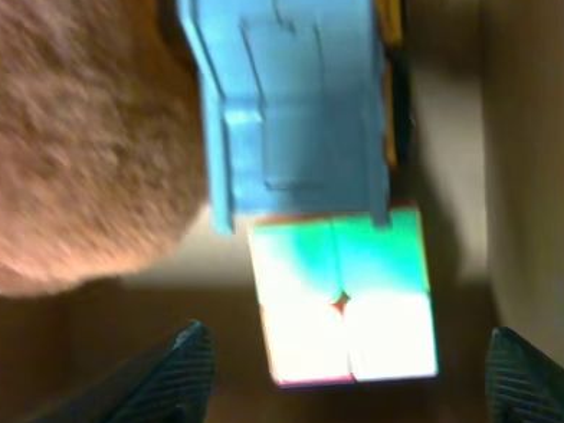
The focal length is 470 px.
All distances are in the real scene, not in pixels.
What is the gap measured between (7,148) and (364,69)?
81 mm

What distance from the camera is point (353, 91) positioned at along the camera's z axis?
4.30 inches

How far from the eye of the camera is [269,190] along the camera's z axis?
12.1 cm

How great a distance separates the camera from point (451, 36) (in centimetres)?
16.3

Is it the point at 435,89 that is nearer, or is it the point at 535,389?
the point at 535,389

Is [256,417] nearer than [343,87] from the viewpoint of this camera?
No

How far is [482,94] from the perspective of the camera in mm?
160

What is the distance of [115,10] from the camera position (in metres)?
0.122

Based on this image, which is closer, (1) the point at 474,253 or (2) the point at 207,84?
(2) the point at 207,84

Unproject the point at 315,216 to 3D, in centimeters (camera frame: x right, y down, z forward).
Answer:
(0.9, 0.1, 12.1)

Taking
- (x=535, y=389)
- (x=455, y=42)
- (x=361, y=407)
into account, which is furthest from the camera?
(x=361, y=407)

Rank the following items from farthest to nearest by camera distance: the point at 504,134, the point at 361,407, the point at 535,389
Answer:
the point at 361,407
the point at 504,134
the point at 535,389

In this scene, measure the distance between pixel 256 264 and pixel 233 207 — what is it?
2.1 centimetres

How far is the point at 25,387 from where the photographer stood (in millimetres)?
195

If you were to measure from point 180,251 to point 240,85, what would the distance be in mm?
104

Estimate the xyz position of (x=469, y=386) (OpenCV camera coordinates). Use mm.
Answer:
(74, 69, 178)

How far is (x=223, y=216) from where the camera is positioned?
123 millimetres

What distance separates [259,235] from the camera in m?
0.135

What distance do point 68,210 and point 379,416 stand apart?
0.465 feet

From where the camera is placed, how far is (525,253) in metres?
0.118

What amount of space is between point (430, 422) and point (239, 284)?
0.311ft

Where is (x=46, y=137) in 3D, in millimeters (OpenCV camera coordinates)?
(-53, -17, 113)

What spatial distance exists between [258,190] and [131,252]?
0.126 ft
